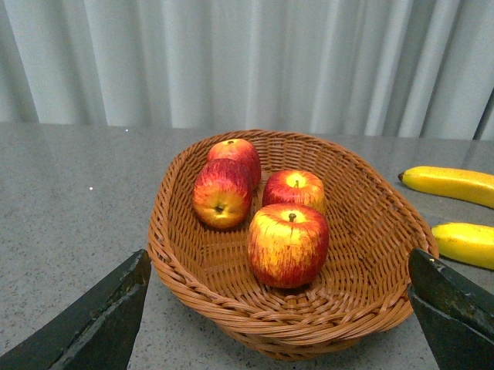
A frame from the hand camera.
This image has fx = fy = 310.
Before I do anything, I need to know how wide the apples is. Answer in a sentence.
Answer: The apples are approximately 0.063 m in width.
Estimate the distance from the camera to the apples. Answer in a sentence.
Answer: In this image, the depth of the apples is roughly 0.228 m.
